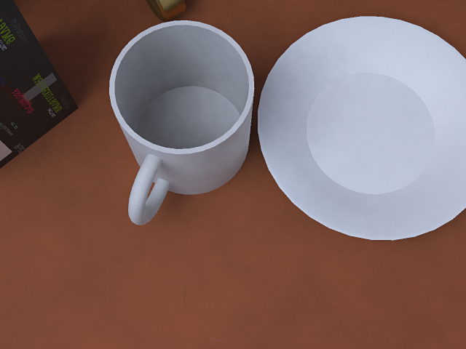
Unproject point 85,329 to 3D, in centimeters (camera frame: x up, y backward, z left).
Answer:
(-10.2, -42.0, 9.7)

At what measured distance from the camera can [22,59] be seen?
366mm

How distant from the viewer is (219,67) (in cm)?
41.9

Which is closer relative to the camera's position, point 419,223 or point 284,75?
point 419,223

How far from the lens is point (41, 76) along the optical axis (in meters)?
0.395

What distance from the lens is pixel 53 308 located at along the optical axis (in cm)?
42.4

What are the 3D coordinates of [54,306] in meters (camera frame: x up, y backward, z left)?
(-0.088, -0.424, 0.118)

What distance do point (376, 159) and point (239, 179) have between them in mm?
98

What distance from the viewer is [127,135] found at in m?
0.369

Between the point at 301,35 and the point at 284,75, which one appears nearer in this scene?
the point at 284,75

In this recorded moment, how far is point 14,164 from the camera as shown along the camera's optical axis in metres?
0.451

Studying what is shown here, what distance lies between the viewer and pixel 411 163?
44.9 centimetres

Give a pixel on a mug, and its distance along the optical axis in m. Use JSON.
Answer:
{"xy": [182, 110], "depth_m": 0.459}

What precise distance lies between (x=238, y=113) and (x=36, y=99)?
139 mm

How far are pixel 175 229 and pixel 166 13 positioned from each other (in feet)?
0.509

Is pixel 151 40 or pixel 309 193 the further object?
pixel 309 193

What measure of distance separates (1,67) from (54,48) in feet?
0.403

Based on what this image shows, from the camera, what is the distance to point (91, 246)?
43.5cm
